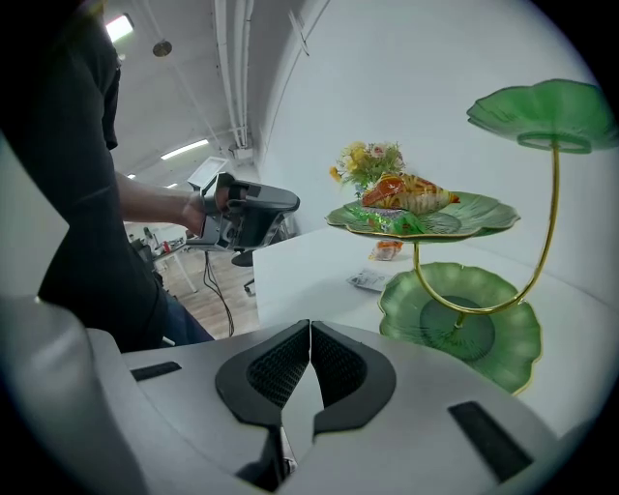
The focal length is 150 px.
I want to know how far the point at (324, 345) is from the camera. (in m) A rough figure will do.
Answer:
0.08 metres
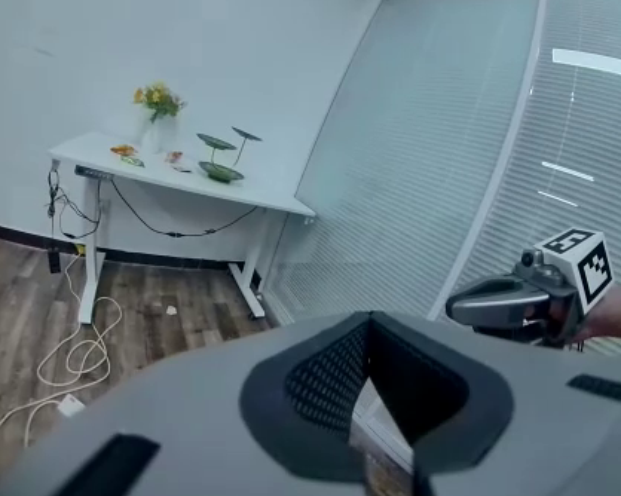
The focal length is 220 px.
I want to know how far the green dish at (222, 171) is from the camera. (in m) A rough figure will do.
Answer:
1.10 metres
